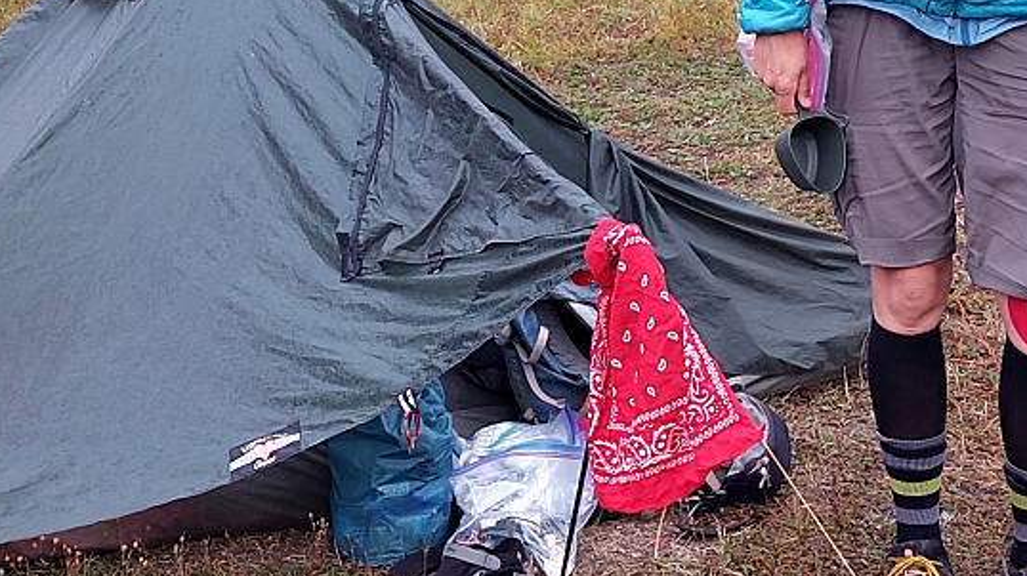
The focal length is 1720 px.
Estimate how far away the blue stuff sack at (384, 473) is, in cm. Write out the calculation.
Endpoints: (397, 397), (396, 564)
True span: about 31.0 cm
Span in pixels = sqrt((397 - 396)^2 + (564 - 397)^2) = 167 px
Distance from the camera = focal length * true span / span in pixels = 1720 * 31.0 / 167 = 319.3 cm
